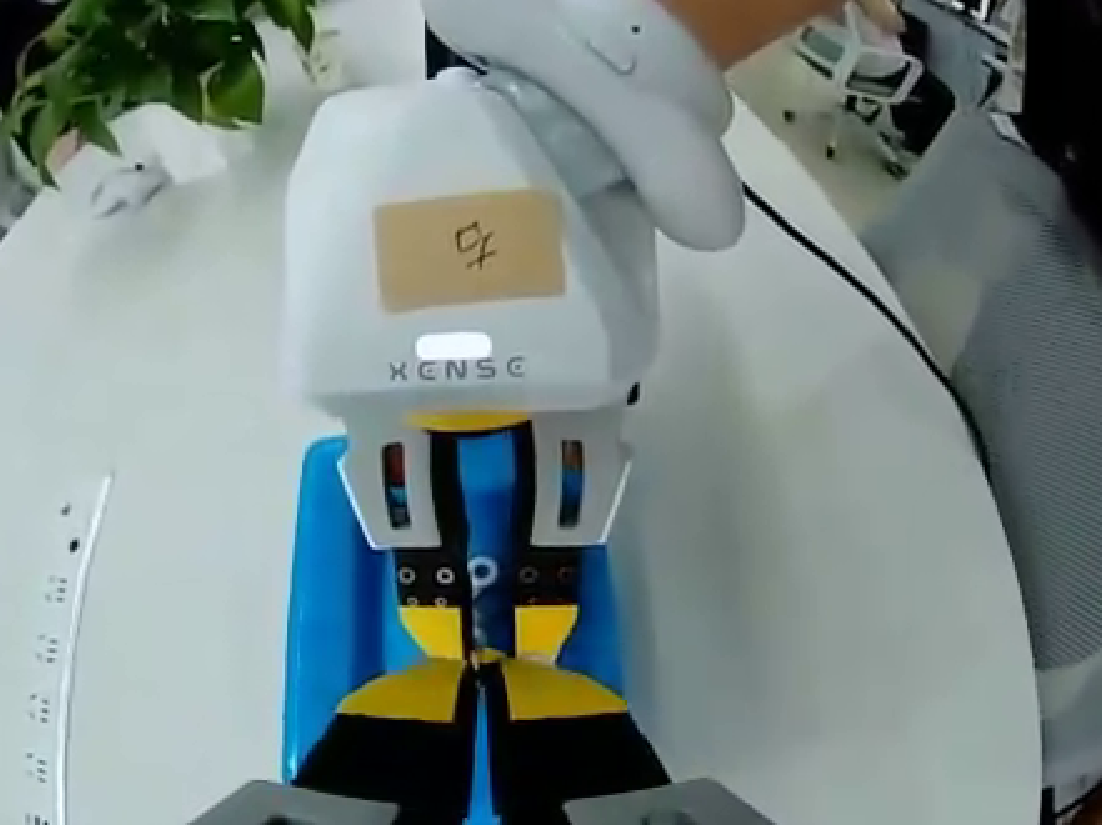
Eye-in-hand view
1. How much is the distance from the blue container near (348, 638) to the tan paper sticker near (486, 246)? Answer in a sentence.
Measured in 3D, the distance from the blue container near (348, 638) to the tan paper sticker near (486, 246) is 20.1 cm.
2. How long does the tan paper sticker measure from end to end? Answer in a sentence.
The longest measurement of the tan paper sticker is around 2.5 cm.
